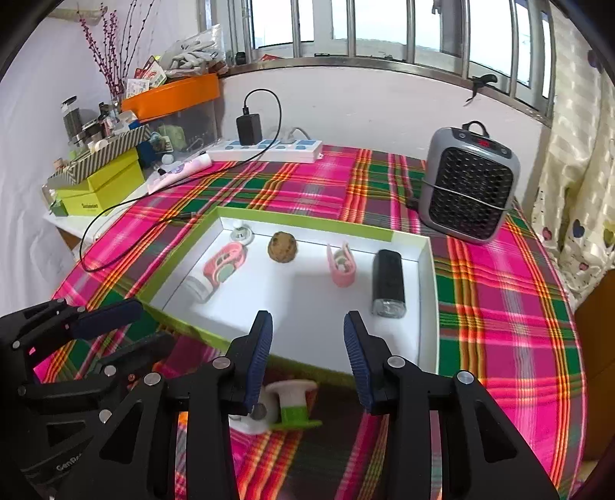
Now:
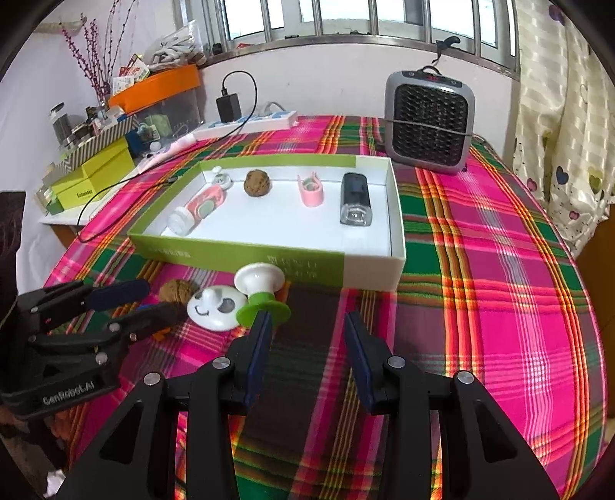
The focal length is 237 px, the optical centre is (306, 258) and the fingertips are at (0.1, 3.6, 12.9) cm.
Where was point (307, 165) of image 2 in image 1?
[339, 232]
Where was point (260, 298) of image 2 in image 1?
[294, 416]
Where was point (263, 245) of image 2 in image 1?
[298, 362]
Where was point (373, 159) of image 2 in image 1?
[411, 236]
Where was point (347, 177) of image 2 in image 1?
[381, 256]
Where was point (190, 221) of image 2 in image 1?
[208, 289]
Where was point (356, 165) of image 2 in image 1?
[392, 241]
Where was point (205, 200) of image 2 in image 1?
[224, 263]
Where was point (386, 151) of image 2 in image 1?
[420, 214]
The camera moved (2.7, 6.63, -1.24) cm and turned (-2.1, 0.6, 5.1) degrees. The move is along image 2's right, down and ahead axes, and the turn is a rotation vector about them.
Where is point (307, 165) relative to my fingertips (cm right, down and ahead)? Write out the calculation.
In image 1: (339, 232)
Lens distortion: too large to triangulate
Depth by eye ≈ 25.0 cm
Right of the camera ≈ 0.2 cm
Down from the camera ≈ -10.3 cm
From the fingertips = (right, down, depth) - fingertips = (0.2, -10.3, 25.0) - (0.1, 3.6, 12.9) = (0.1, -13.9, 12.1) cm
Would closing now pinch that exact spot? no
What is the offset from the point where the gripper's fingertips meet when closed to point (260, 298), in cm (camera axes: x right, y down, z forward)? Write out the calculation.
In image 1: (294, 416)
Lens distortion: too large to triangulate
Depth by eye ≈ 13.7 cm
Right of the camera = (x - centre x) · depth / focal length = (260 - 306) · 13.7 / 237 = -2.7 cm
Down from the camera = (y - centre y) · depth / focal length = (298 - 258) · 13.7 / 237 = 2.3 cm
From the fingertips = (right, down, depth) - fingertips = (-2.7, 2.3, 13.7) - (0.1, 3.6, 12.9) = (-2.8, -1.3, 0.8) cm
Would closing now pinch that exact spot? maybe
